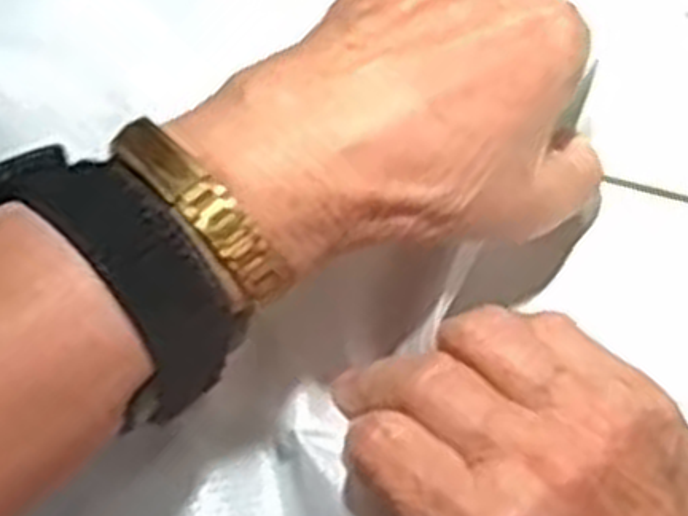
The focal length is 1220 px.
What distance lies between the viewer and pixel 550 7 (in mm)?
329

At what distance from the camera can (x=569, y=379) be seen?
302 mm

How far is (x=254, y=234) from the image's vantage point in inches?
11.52

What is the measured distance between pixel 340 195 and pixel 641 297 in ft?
0.354

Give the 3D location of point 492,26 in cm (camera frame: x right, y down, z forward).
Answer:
(4.0, -6.2, 32.3)

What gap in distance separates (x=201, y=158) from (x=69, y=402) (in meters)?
0.060

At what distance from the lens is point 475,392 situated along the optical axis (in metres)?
0.304

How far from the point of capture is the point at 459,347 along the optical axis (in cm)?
31.4

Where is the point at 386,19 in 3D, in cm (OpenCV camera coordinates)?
(1.2, -6.2, 32.3)

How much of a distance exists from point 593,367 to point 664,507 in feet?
0.132

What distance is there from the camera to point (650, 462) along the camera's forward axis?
29.5cm

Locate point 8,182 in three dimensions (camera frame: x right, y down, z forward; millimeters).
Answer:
(-74, -18, 308)

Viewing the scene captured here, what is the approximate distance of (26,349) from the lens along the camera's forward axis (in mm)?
277

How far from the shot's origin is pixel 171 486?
1.151ft

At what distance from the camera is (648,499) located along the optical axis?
0.954ft
